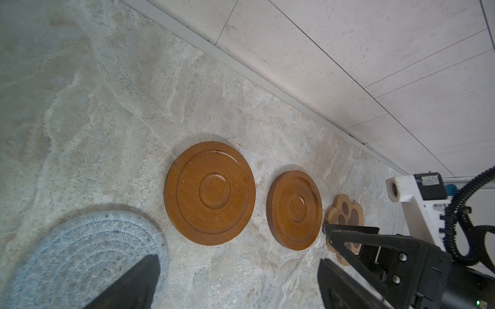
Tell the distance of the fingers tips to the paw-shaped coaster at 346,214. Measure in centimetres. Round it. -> ~31 centimetres
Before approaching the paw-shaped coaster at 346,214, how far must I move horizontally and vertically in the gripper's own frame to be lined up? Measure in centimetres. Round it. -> 21 centimetres to the right, then 14 centimetres down
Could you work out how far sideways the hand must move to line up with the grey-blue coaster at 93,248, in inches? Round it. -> 5 inches to the left
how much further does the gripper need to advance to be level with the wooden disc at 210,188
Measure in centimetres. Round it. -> ~11 centimetres
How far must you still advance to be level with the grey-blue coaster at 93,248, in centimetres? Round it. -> ~4 centimetres
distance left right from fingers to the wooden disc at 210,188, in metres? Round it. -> 0.03 metres to the left
